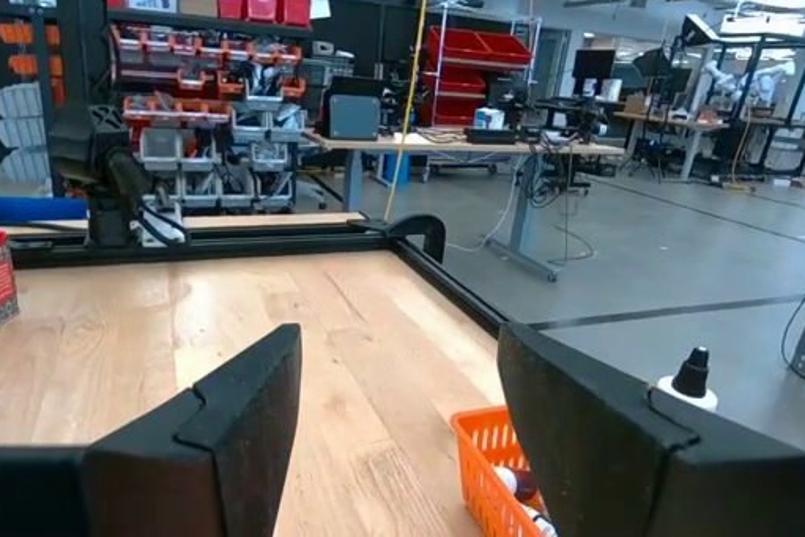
Seen through the back of a slide of this image, which side holds the bottle near [690, 378], right or left?
Answer:
left
Which of the gripper's sides, left or right, faces the bottle near [690, 378] from the wrist camera's view?
Answer:
right
